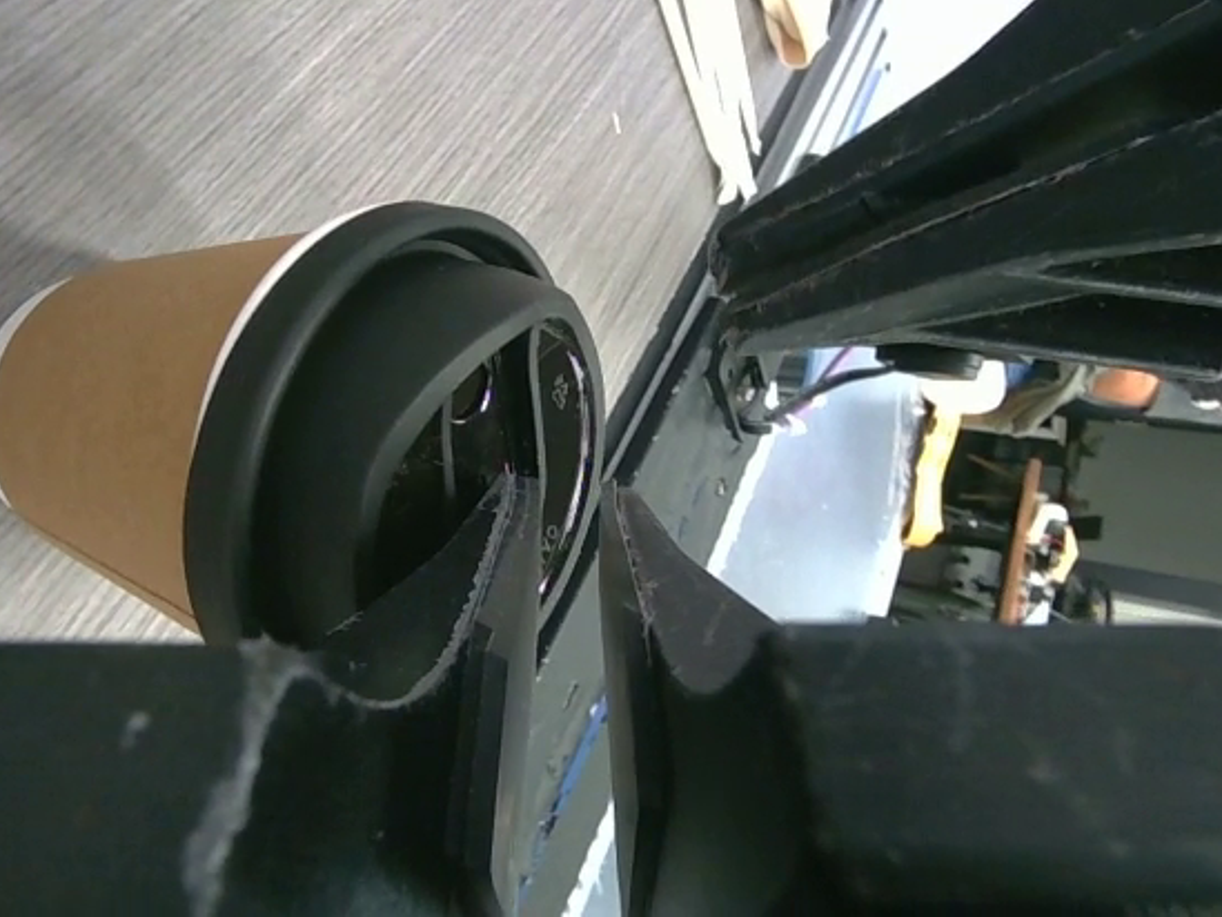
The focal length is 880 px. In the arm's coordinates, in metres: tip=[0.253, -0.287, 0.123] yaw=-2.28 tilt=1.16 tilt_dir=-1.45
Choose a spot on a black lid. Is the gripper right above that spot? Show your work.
Black lid: pixel (415, 361)
Going straight down, the gripper lands at: (172, 429)
Error right in the image ≈ -0.036 m, ignoring height (the point only appears right of the landing spot because of the viewpoint)
Error up in the image ≈ 0.026 m
Image right, in the arm's axes = (cos(yaw), sin(yaw)) = (cos(-2.28), sin(-2.28)) = (-0.651, -0.759)
Image up, in the arm's axes = (-sin(yaw), cos(yaw)) = (0.759, -0.651)
Move = error right · image right + error up · image up = -0.036 · (-0.651, -0.759) + 0.026 · (0.759, -0.651) = (0.043, 0.010) m
New position = tip + move = (0.253, -0.287) + (0.043, 0.010) = (0.296, -0.277) m
Length of the move = √(0.043² + 0.010²) = 0.044 m
Lined up (within 0.02 m)? 0.044 ≥ 0.02, so no
